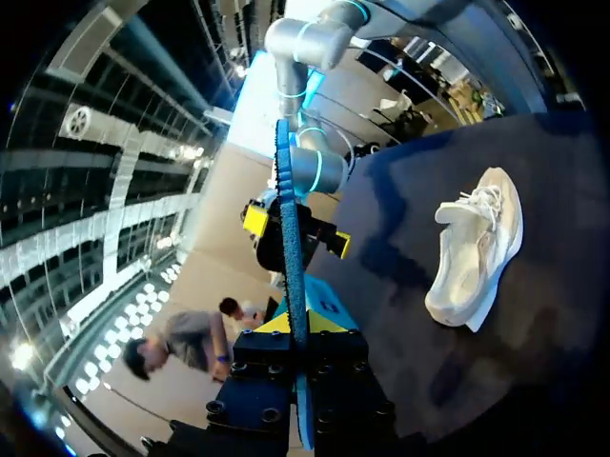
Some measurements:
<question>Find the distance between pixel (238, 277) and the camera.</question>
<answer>about 2.69 m</answer>
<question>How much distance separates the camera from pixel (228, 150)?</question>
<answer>about 2.19 m</answer>
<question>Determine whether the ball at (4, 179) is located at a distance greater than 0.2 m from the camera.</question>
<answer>not in this picture</answer>
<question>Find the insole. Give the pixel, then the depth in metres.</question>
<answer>(291, 229), 0.08 m</answer>
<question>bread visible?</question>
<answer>no</answer>
